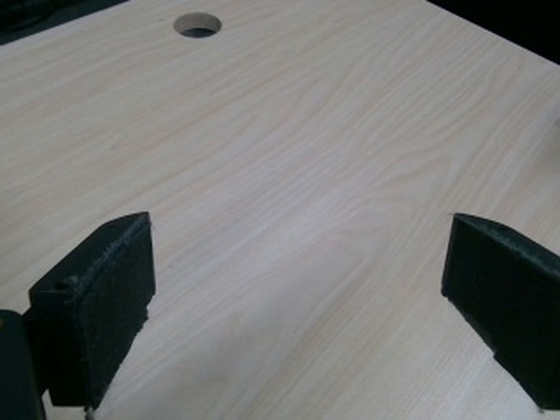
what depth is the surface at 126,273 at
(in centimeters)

The depth is 7.8 cm.

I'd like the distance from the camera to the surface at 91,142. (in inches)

Maybe 11.3 in.

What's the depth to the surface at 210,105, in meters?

It's 0.322 m away.

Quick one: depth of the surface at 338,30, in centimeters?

Around 40.8 cm.

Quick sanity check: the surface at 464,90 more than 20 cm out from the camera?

yep

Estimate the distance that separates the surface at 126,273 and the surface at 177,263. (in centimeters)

That's roughly 16.5 cm.

